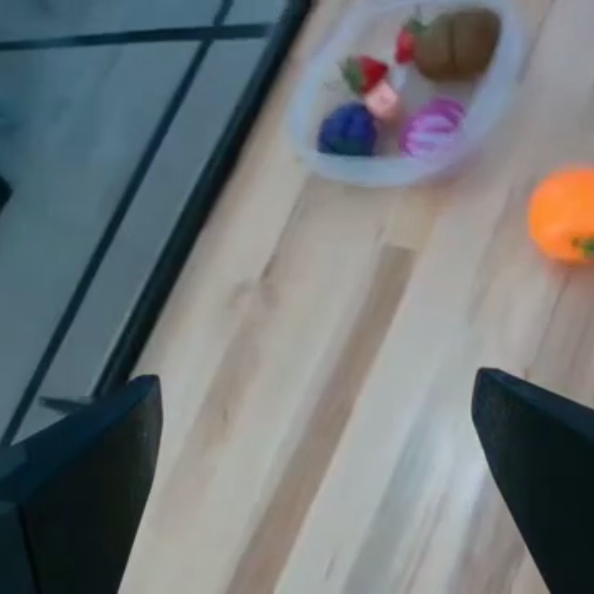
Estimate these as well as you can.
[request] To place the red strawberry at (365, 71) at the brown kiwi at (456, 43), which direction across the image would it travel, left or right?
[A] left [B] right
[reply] B
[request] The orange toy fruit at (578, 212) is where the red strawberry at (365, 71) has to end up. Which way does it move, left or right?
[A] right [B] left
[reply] A
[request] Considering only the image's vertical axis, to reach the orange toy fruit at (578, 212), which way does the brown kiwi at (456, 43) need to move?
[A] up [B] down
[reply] B
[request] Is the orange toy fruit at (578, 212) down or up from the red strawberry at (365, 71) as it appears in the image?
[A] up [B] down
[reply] B
